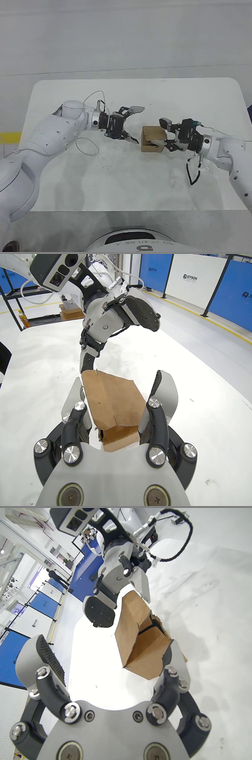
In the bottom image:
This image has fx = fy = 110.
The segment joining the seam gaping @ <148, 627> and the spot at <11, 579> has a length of 819.0 cm.
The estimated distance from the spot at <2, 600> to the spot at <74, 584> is 723.6 cm.
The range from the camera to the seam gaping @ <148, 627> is 15.0 cm.
